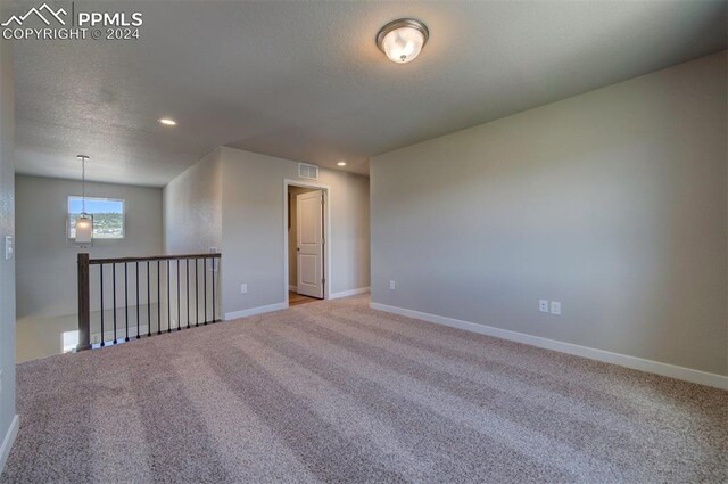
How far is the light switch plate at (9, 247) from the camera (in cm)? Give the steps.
Edges: (8, 235), (9, 259)
Actual size ≈ 13.0 cm
Size in the image = √((9 - 8)² + (259 - 235)²) = 24 px
Focal length ≈ 290 px
Depth = focal length · actual size / size in the image = 290 · 13.0 / 24 = 157.1 cm
